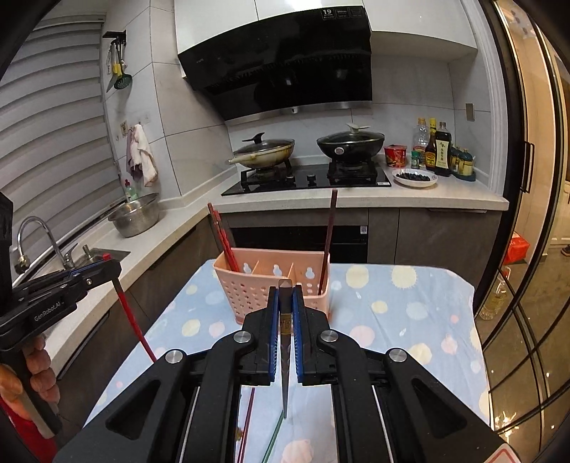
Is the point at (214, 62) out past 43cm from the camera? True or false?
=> True.
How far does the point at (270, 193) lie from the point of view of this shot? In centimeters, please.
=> ~91.4cm.
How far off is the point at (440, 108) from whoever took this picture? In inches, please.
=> ~34.8in.
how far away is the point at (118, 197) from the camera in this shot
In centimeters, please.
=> ~100.4cm.
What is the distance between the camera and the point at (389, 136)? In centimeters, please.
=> ~108.5cm.
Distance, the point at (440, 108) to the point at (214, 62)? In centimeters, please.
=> ~125.6cm.
